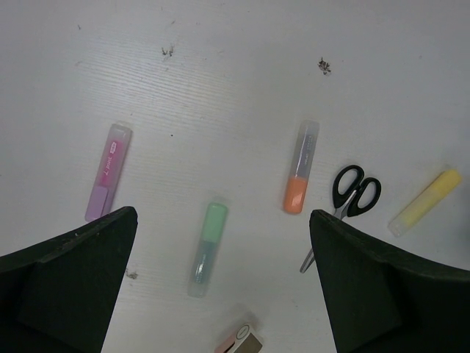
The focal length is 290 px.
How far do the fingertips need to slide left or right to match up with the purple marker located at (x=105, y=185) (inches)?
Left: 5.5 inches.
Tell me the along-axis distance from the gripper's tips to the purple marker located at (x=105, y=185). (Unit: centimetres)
Approximately 12.0 centimetres.
